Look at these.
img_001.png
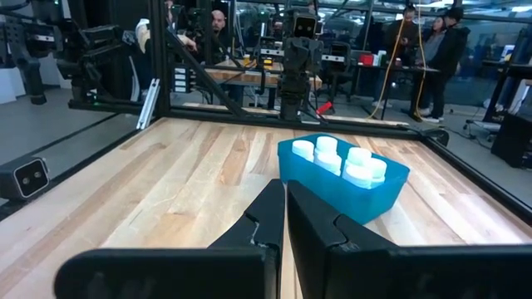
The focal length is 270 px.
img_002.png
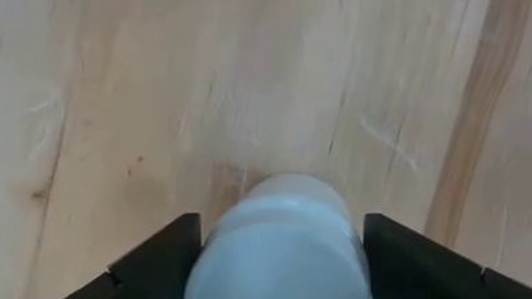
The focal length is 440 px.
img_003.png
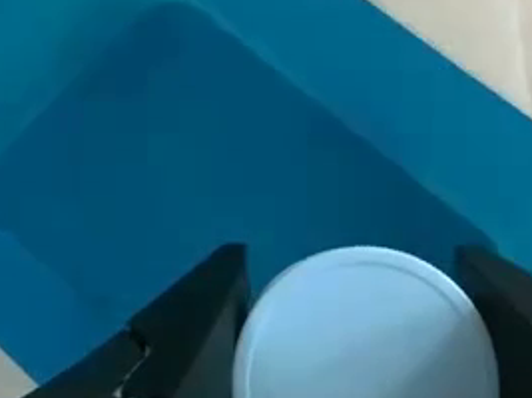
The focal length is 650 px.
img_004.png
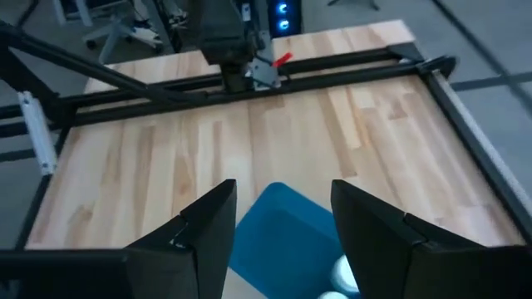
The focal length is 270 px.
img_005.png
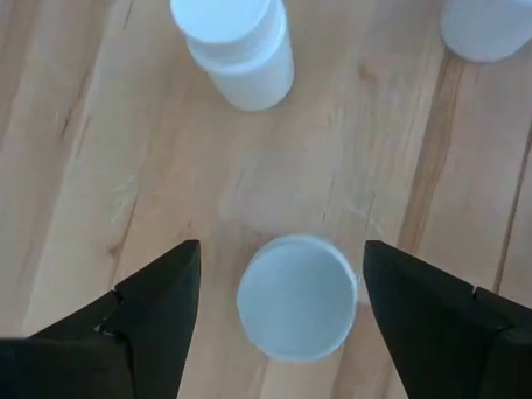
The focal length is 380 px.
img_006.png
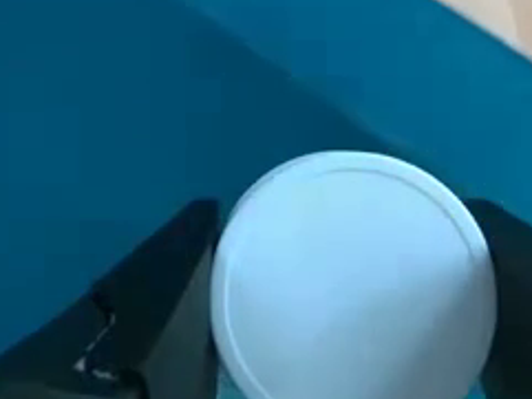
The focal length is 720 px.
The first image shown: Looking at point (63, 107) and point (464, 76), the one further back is point (464, 76).
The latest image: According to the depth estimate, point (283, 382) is 0.1 m from the camera.
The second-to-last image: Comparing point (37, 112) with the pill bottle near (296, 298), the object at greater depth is point (37, 112).
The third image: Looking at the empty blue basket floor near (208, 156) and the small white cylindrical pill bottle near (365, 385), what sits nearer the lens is the small white cylindrical pill bottle.
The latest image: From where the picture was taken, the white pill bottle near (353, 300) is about 0.1 m away.
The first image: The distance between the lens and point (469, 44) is 4.2 m.
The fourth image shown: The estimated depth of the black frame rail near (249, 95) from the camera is 0.5 m.
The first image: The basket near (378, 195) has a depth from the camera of 0.4 m.
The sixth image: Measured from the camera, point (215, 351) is 0.1 m away.
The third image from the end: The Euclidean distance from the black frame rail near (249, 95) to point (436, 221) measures 0.4 m.
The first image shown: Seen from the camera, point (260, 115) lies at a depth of 0.8 m.
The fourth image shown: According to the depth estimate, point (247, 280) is 0.4 m from the camera.
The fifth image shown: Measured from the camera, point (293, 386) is 0.2 m away.
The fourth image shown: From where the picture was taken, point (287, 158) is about 0.5 m away.
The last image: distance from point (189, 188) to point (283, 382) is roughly 0.1 m
